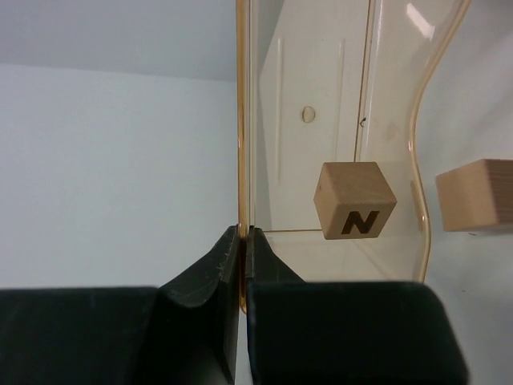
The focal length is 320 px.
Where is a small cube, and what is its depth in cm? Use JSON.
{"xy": [355, 200], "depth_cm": 13.8}
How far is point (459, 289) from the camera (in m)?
0.183
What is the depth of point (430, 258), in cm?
20.7
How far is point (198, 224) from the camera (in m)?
0.680
